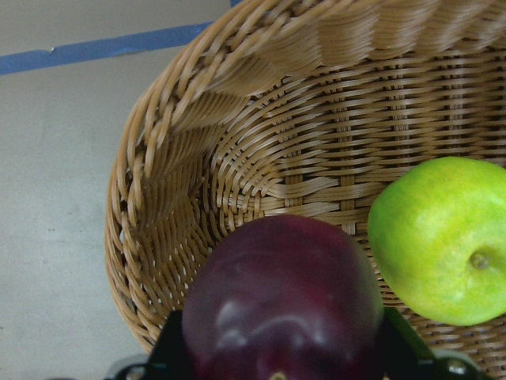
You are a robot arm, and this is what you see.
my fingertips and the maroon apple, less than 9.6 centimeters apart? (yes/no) yes
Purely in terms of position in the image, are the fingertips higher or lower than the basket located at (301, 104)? lower
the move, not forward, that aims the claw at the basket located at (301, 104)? right 1.5 centimeters; up 10.0 centimeters
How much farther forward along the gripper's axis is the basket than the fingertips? about 6.3 centimeters
